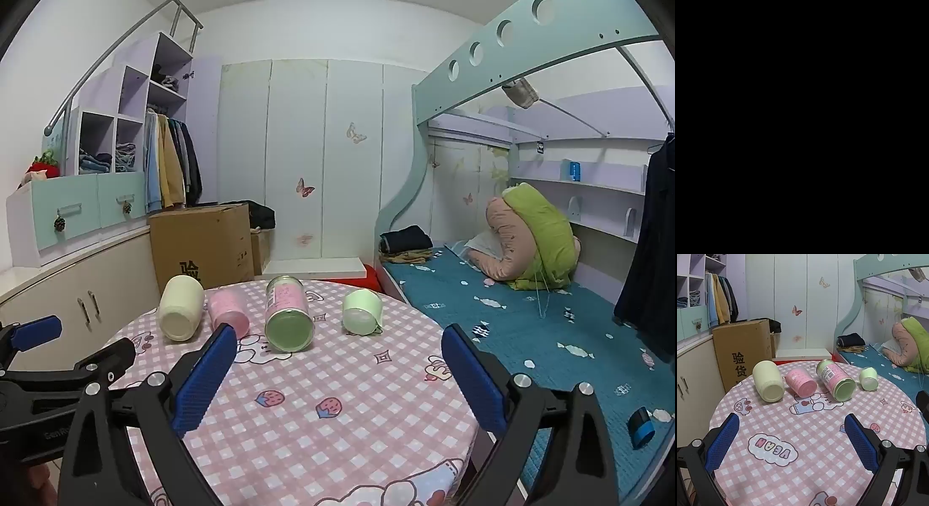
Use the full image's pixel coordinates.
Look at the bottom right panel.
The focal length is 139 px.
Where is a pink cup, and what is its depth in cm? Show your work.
Location: (801, 383)
Edge pixels: (790, 370), (811, 395)
Span in the image = √((811 − 790)² + (395 − 370)²) = 33 px
Real span ≈ 8.5 cm
Distance from the camera = focal length × real span / span in the image = 139 × 8.5 / 33 = 35.8 cm
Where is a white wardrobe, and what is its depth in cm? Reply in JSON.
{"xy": [803, 298], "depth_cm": 146.6}
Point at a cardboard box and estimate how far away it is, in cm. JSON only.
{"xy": [744, 352], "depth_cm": 104.6}
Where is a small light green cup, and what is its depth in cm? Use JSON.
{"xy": [868, 378], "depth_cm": 35.1}
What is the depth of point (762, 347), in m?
1.037
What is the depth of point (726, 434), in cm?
8.5
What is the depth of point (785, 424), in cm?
27.9
